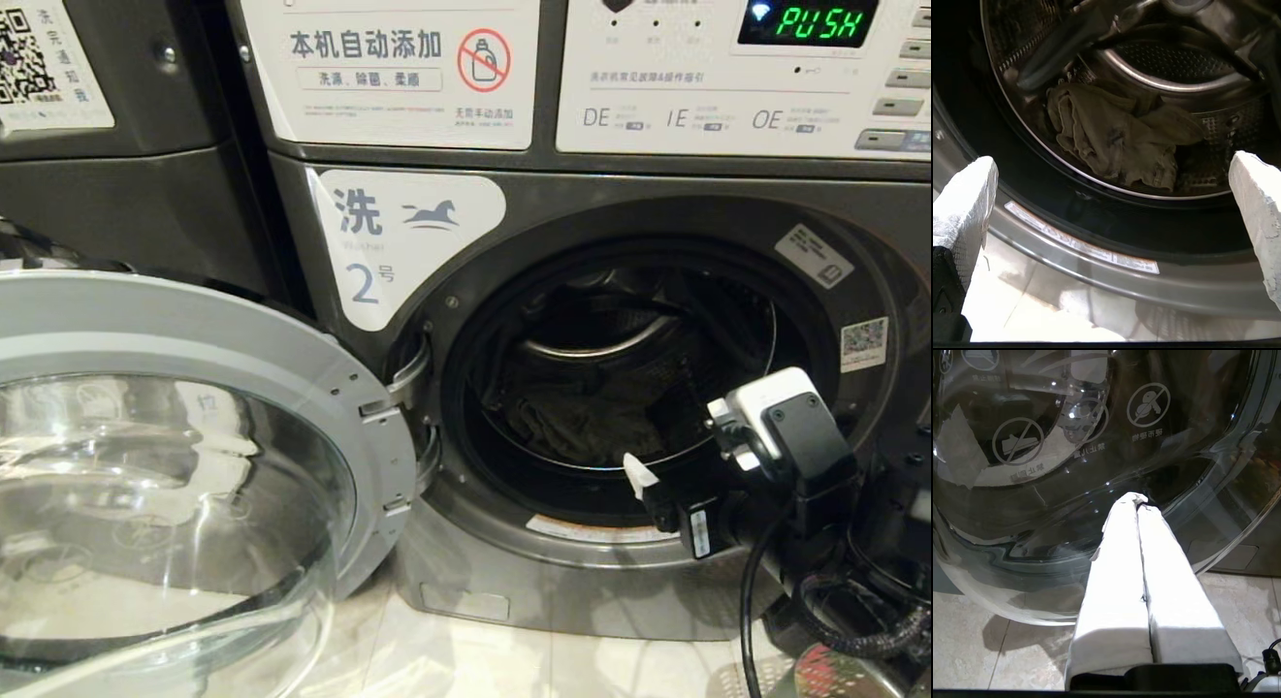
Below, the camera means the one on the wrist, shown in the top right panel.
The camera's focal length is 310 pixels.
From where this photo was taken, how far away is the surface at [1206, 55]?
70.3 centimeters.
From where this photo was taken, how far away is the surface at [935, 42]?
26.7 centimeters.
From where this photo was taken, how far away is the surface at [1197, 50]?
70.3 centimeters.
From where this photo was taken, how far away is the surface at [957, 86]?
31.5 centimeters.
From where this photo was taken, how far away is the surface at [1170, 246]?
40.9 centimeters.
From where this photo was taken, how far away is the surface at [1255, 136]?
60.0 centimeters.
